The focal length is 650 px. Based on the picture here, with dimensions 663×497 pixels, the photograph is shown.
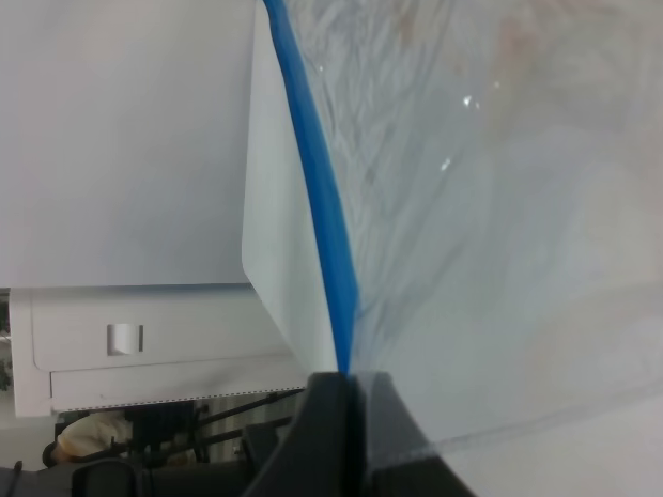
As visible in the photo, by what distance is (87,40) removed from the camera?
28.60 inches

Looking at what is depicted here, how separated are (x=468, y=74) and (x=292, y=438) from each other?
12.04 inches

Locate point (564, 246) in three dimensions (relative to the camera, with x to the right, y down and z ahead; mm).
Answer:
(104, -1, 294)

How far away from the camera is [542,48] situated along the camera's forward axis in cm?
30.7

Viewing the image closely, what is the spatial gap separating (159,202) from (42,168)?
0.462 ft

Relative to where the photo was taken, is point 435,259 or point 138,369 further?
point 138,369

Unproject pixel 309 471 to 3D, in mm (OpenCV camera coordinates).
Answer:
(-3, 29, 84)

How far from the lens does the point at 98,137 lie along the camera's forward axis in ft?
2.563

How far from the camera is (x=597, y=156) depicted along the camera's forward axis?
28.1cm

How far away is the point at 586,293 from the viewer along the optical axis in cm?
28.2

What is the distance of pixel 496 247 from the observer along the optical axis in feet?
1.096

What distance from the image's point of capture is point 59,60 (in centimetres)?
73.0

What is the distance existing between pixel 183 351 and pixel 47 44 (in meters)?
0.745

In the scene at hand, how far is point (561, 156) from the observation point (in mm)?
297

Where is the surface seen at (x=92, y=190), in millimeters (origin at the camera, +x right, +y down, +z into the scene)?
(-296, -72, 813)

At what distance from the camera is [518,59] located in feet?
1.059

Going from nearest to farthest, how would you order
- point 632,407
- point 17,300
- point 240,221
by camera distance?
point 632,407 → point 240,221 → point 17,300

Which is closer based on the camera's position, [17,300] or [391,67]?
[391,67]

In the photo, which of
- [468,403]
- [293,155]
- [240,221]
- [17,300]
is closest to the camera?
[468,403]

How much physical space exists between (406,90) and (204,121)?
1.416 feet

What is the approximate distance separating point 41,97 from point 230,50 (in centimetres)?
22.0

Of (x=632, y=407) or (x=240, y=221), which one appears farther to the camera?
(x=240, y=221)

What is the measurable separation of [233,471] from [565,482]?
331 mm
